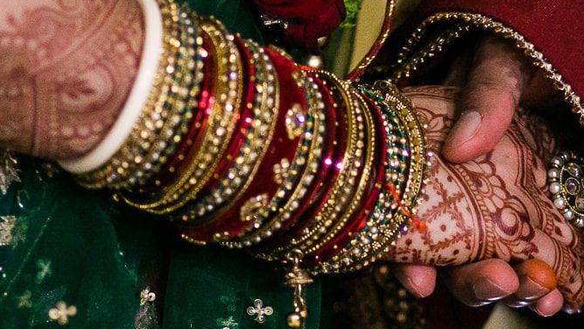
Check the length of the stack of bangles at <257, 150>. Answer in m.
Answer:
It's about 0.104m long.
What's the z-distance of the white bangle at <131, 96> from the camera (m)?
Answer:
I'd estimate 0.677m.
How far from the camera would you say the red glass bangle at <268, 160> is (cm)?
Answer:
71.0cm.
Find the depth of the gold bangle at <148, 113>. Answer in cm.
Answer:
67.9cm or so.
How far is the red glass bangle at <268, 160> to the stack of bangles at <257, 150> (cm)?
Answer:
Estimated: 0.6cm.
